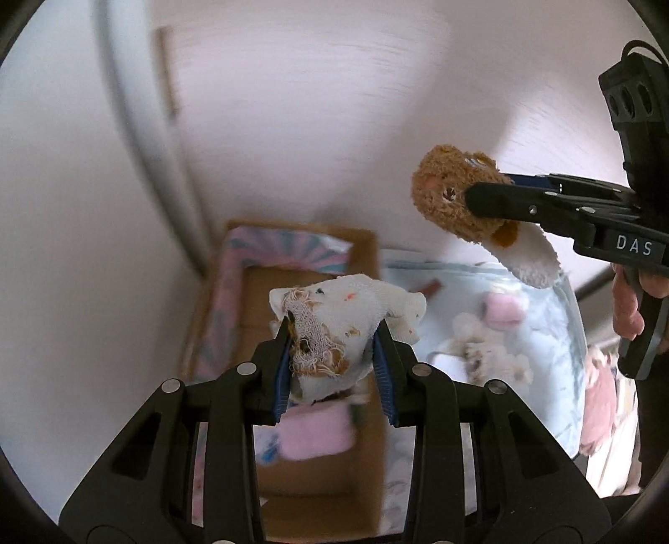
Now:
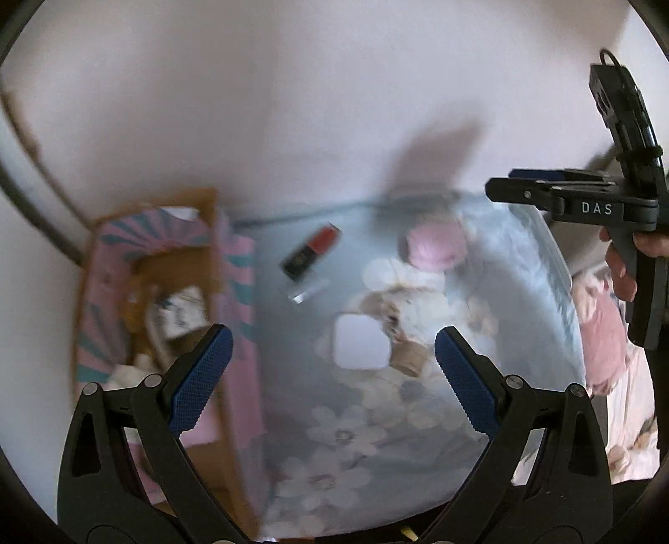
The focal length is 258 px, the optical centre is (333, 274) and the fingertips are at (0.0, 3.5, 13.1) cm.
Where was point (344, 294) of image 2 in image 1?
[439, 338]
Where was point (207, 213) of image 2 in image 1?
[367, 251]
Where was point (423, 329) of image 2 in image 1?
[492, 373]
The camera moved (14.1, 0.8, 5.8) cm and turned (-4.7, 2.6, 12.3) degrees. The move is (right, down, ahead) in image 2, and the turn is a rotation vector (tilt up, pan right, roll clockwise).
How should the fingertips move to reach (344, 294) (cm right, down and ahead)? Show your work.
In image 1: (439, 338)
Lens distortion: too large to triangulate
Depth by eye ~ 29.7 cm
Right of the camera = (x - centre x) * depth / focal length = (344 - 333) * 29.7 / 258 = 1.3 cm
Down from the camera = (y - centre y) * depth / focal length = (294 - 274) * 29.7 / 258 = 2.3 cm
From the fingertips = (right, down, depth) - fingertips = (1.3, 2.3, 29.7) - (0.0, 3.5, 13.1) = (1.3, -1.2, 16.6) cm
Would closing now pinch that exact spot? no
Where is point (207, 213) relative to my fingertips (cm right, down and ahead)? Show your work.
In image 1: (367, 251)
Lens distortion: too large to triangulate
Depth by eye ~ 24.8 cm
Right of the camera ~ -13.5 cm
Down from the camera ~ -6.5 cm
From the fingertips = (right, down, depth) - fingertips = (-13.5, -6.5, 24.8) - (0.0, 3.5, 13.1) = (-13.5, -10.0, 11.7) cm
Would closing now pinch that exact spot? no
